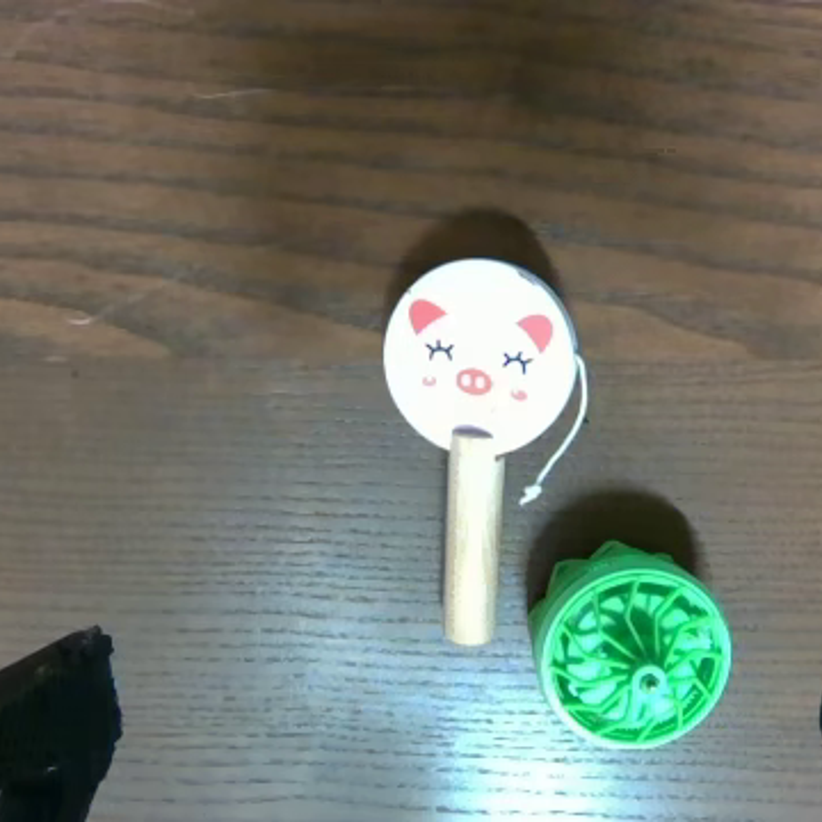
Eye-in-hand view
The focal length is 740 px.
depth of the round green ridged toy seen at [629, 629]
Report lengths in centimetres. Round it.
approximately 19 cm

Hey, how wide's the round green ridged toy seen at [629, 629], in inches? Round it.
approximately 2 in

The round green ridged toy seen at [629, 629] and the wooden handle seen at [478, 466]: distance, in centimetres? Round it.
approximately 6 cm

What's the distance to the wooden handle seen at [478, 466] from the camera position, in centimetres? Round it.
approximately 19 cm

